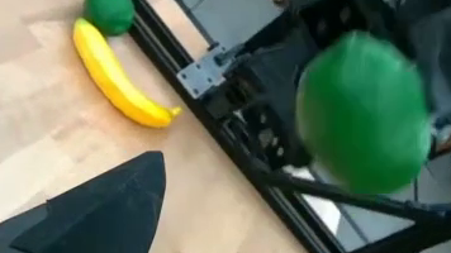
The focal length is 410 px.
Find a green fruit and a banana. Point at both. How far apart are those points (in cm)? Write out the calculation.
Green fruit: pixel (109, 13), depth ≈ 56.6 cm
Banana: pixel (139, 109), depth ≈ 54.8 cm
Gap across the image ≈ 14.1 cm
Depth gap = 56.6 − 54.8 = 1.8 cm
Distance = √(gap across the image² + depth gap²) = √(14.1² + 1.8²) = 14.2 cm
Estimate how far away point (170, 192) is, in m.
0.547
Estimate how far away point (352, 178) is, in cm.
20.2
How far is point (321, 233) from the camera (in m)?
0.750
